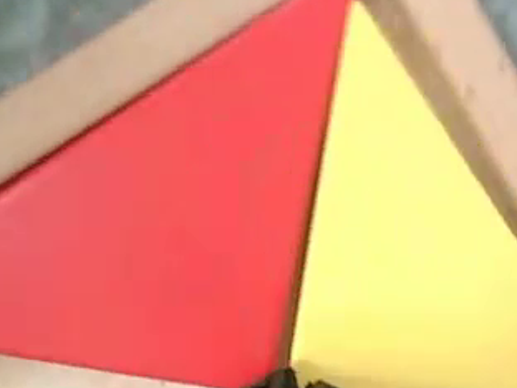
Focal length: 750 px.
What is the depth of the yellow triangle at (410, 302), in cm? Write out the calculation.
Actual span ≈ 4.3 cm
Opposite edges: (300, 377), (512, 234)
Apparent span = √((512 - 300)² + (377 - 234)²) = 256 px
Distance from the camera = focal length × actual span / apparent span = 750 × 4.3 / 256 = 12.6 cm
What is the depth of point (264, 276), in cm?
12.2
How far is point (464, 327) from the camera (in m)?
0.13
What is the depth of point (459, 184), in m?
0.12
